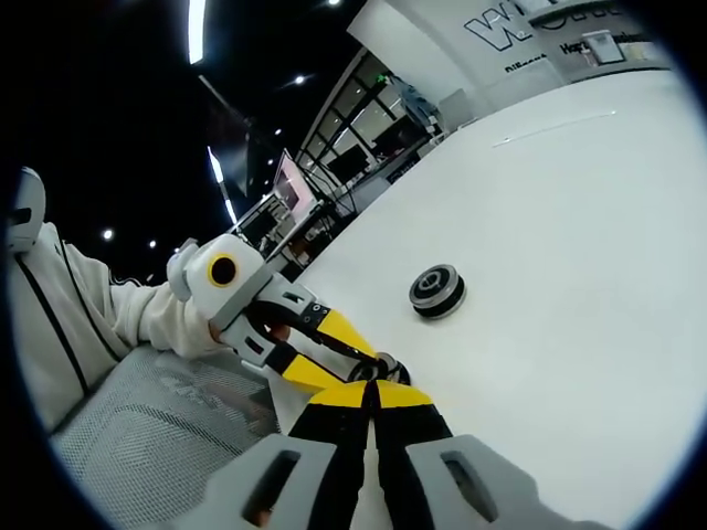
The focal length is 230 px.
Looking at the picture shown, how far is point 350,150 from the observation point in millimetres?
2683

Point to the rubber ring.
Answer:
(388, 367)

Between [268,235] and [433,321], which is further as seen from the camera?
[268,235]

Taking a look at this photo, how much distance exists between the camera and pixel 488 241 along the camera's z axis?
18.8 cm

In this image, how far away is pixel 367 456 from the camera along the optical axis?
106 mm

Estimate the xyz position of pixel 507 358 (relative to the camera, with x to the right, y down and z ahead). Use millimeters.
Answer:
(75, 46, 101)

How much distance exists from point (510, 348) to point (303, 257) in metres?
4.401

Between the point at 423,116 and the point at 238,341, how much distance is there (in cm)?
261.7

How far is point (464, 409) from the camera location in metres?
0.096

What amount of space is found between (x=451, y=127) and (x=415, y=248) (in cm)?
238.1

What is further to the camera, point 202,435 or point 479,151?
point 479,151

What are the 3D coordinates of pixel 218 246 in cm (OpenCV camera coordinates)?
(-12.2, -2.0, 16.5)

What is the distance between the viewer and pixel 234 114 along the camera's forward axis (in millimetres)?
496

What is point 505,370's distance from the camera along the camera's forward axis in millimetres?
96

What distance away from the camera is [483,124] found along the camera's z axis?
0.670 metres

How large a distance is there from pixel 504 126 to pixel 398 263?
535mm

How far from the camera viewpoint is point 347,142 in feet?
13.925

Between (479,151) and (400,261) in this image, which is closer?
(400,261)
